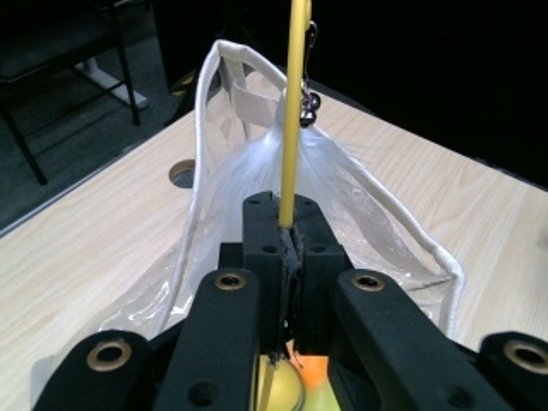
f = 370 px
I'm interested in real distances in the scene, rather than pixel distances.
Can you estimate how far pixel (454, 285) is from pixel (41, 358)? Tell me briefly.

Roughly 31.8 centimetres.

Can you estimate how far pixel (151, 47) is from pixel (348, 96)? Tell me briefly.

Roughly 116.8 centimetres.

Can you estimate how far pixel (540, 223) is from pixel (88, 144)? Tell me briefly.

Roughly 143.6 centimetres.

Does the camera see pixel (348, 96) from a shorter distance than pixel (540, 223)? Yes or no?

No

Compare the depth of pixel (88, 144) and pixel (41, 358). Which is farther? Tell me briefly.

Pixel (88, 144) is the more distant one.

Does pixel (454, 285) sit beyond the 10 centimetres mark from the camera? Yes or no?

Yes

Depth-wise, which is further back, pixel (511, 199) or pixel (151, 47)? Tell me briefly.

Pixel (151, 47) is farther.

